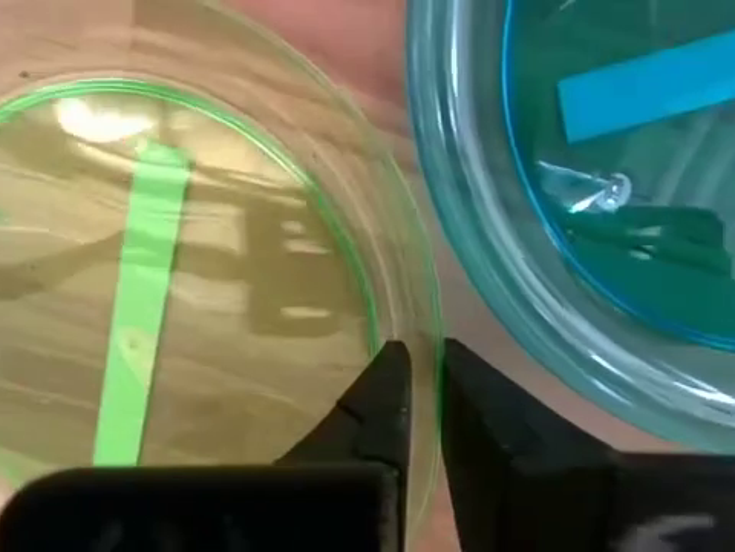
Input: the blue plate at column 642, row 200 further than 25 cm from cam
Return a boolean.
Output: false
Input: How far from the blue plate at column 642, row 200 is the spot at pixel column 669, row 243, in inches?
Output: 0.4
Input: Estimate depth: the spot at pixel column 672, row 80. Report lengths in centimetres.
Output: 9.2
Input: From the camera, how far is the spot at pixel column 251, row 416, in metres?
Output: 0.128
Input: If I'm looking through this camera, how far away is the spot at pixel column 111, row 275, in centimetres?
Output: 12.4
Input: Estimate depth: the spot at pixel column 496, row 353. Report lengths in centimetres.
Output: 11.5
